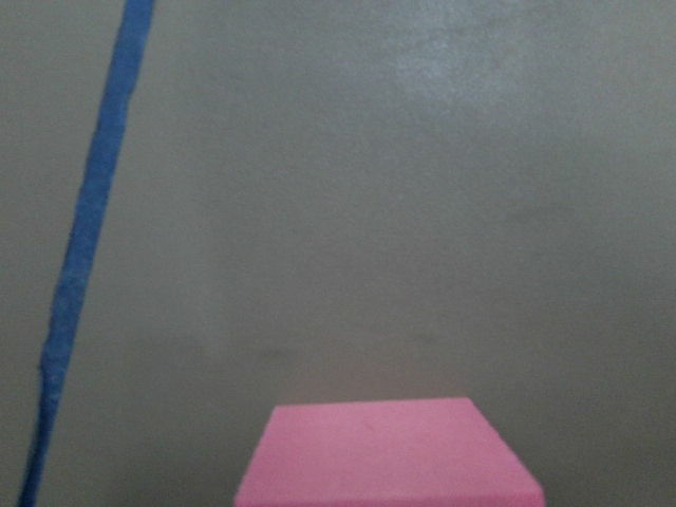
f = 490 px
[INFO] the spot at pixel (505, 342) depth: 15.7 cm
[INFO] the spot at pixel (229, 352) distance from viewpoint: 15.9 cm
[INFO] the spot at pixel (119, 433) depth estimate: 16.0 cm
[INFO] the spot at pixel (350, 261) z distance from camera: 15.8 cm
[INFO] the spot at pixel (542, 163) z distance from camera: 15.7 cm
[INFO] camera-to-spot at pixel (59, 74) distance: 16.0 cm
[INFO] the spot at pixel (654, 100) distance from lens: 15.6 cm
